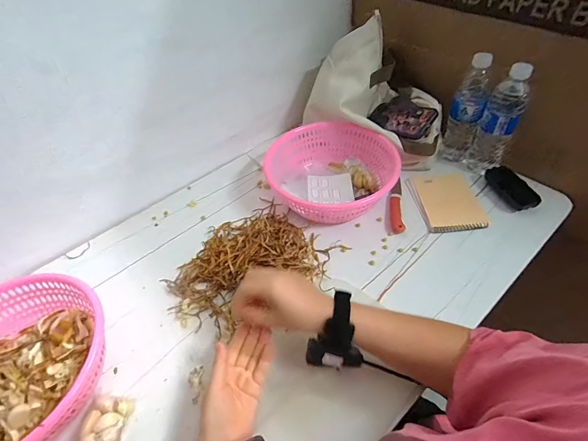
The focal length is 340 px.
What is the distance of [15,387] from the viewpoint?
1.450ft

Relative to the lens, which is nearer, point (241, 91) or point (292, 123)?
point (241, 91)

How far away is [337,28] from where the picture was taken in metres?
0.79

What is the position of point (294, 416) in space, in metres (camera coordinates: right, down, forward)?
(0.000, 0.268, 0.459)

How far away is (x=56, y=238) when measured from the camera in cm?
62.7

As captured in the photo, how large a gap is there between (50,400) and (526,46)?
89.4 centimetres

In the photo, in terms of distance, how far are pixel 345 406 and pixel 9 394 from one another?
442 mm

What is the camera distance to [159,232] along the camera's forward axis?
666 millimetres

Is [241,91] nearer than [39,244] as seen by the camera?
No

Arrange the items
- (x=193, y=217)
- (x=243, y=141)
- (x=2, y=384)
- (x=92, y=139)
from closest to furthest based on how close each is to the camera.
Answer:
(x=2, y=384), (x=92, y=139), (x=193, y=217), (x=243, y=141)

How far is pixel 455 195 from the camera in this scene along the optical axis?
2.202 ft

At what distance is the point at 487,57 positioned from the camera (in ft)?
1.99

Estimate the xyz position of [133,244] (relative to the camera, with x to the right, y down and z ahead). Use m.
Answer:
(-0.309, 0.047, 0.649)

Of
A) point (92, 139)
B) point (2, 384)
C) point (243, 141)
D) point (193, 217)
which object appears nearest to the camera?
point (2, 384)

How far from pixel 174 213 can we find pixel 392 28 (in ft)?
1.99

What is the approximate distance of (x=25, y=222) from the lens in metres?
0.58

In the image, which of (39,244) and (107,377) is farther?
(39,244)

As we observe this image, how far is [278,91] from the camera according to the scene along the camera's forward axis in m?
0.78

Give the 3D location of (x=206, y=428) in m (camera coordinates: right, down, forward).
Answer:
(-0.097, 0.231, 0.373)

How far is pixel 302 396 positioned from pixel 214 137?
1.740 feet

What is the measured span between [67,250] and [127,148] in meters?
0.23

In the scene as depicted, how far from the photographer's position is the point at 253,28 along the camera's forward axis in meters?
0.67

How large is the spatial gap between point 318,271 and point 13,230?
527 mm
